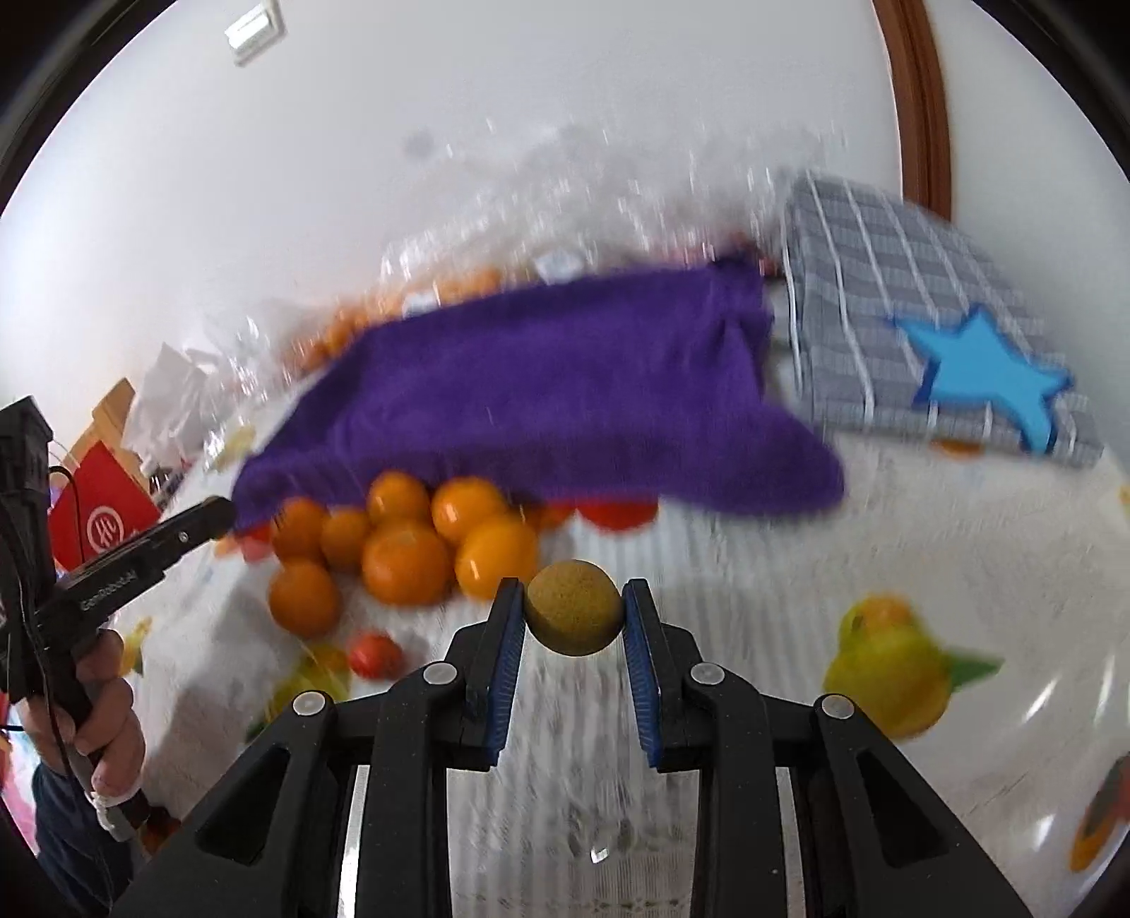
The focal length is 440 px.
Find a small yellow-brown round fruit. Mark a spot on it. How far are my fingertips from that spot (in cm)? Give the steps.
Where the fingertips would meet: pixel (576, 600), depth ≈ 12.9 cm
Small yellow-brown round fruit: pixel (574, 616), depth ≈ 10.0 cm
Ahead = object depth - fingertip depth = 10.0 - 12.9 = -2.9 cm
Right of the fingertips ≈ -0.1 cm
Down from the fingertips ≈ -0.4 cm
Distance = √(ahead² + right² + down²) = √((-2.9)² + (-0.1)² + (-0.4)²) = 2.9 cm
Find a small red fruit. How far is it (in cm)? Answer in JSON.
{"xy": [375, 652], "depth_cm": 15.4}
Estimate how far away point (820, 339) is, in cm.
22.7
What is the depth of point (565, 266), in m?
0.37
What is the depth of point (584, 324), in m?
0.33
